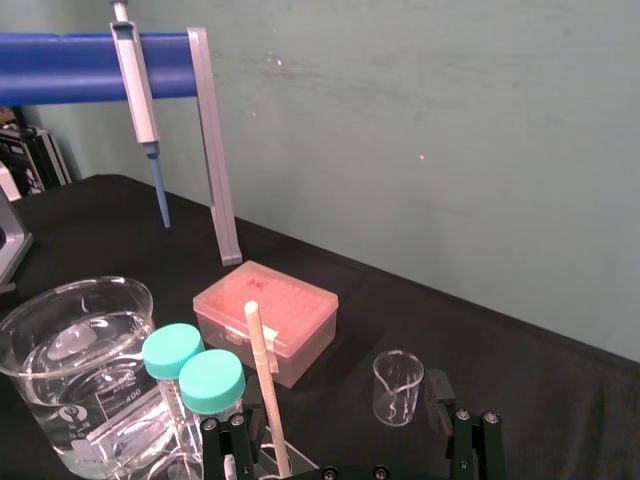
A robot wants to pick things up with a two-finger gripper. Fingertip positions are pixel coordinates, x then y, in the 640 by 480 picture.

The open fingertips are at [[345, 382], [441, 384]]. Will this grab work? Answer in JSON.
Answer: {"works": true}

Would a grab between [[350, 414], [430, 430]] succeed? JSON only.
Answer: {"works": false, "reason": "slips"}

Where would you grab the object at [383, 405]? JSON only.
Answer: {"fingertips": [[358, 384], [432, 400]]}

